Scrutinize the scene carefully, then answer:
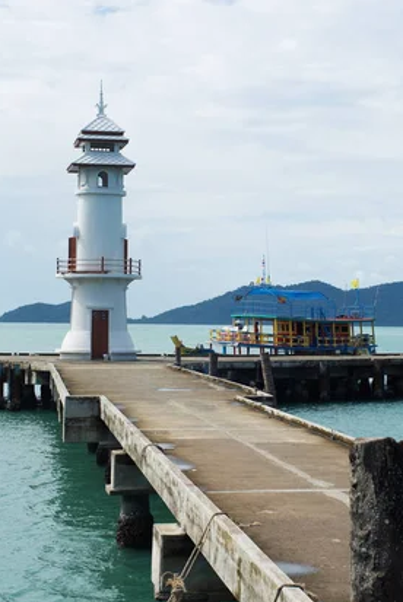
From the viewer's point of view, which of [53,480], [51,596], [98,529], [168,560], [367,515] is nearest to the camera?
[367,515]

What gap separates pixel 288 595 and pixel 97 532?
11.5m

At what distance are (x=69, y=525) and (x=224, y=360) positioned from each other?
25.0 metres

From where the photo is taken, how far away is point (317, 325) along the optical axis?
50.5 metres

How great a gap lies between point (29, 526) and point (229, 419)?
4.27 meters

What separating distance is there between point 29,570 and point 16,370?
23471mm

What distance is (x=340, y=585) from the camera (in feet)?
24.9

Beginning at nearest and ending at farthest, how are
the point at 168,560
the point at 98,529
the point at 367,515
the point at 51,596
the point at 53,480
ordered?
1. the point at 367,515
2. the point at 168,560
3. the point at 51,596
4. the point at 98,529
5. the point at 53,480

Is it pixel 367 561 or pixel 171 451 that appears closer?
pixel 367 561

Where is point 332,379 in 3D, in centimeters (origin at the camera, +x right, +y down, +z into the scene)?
(624, 377, 4622)

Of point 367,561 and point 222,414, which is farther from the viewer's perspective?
point 222,414

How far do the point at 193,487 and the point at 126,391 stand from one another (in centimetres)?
1342

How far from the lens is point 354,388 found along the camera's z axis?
45.3m

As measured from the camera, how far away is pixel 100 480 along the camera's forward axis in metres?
23.2

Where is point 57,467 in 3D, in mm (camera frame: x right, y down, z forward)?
(-3771, 4365, 25408)

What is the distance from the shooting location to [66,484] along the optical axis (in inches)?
897

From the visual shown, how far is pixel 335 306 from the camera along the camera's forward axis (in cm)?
5415

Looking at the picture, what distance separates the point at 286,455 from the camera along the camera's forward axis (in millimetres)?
13975

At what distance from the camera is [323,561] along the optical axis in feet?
27.0

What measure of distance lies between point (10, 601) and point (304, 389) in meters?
31.1

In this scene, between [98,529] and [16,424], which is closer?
[98,529]

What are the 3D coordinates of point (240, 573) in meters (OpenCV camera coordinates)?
(0.32, 2.26, 7.95)

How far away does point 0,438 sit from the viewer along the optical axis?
3133cm
